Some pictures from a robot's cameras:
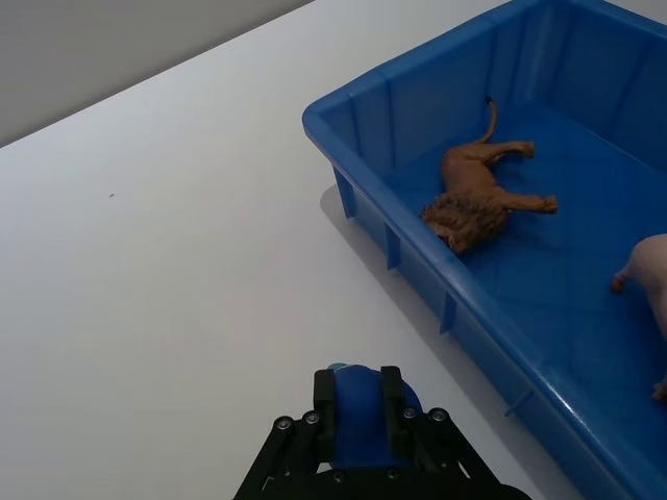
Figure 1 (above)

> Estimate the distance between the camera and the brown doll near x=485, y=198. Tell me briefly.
Maybe 21.1 cm.
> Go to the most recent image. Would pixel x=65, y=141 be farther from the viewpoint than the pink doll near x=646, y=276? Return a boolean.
true
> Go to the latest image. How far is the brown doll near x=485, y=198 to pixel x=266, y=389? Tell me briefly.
Around 14.8 cm.
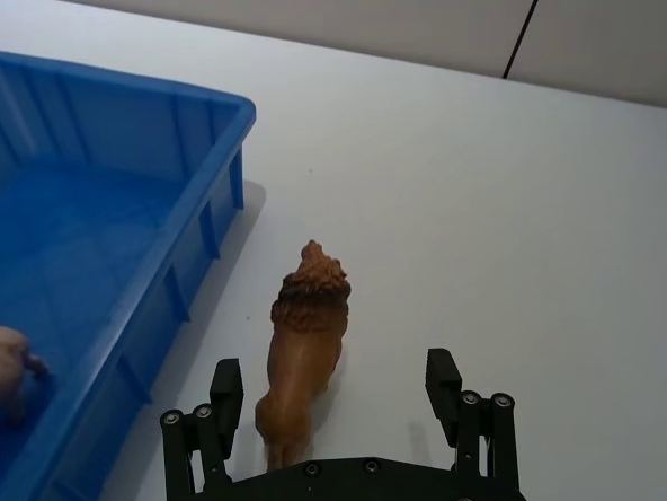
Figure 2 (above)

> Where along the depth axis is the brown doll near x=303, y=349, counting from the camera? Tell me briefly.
About 18.1 cm from the camera.
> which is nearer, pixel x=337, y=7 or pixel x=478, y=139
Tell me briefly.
Pixel x=478, y=139.
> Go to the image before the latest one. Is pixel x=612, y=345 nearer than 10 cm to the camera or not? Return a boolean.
false
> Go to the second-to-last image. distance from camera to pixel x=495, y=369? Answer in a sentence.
The camera is 17.3 cm from pixel x=495, y=369.
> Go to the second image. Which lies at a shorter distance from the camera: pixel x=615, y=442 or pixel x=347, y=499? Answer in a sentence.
Pixel x=347, y=499 is nearer.
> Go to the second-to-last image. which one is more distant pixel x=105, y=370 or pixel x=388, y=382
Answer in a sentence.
I think pixel x=105, y=370.
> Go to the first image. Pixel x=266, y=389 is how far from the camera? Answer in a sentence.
That's 20.4 cm.
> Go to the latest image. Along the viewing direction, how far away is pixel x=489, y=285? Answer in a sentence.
It's 29.0 cm away.
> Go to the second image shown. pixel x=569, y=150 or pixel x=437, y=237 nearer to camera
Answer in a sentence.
That's pixel x=437, y=237.
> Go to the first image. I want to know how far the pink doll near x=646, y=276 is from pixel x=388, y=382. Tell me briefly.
About 11.8 cm apart.
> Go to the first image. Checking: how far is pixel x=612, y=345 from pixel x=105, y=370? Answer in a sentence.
It comes to 25.6 cm.
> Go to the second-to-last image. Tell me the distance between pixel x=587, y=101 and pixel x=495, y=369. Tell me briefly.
Estimated: 18.1 cm.
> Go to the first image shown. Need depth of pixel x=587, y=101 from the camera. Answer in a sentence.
I'd say 24.8 cm.
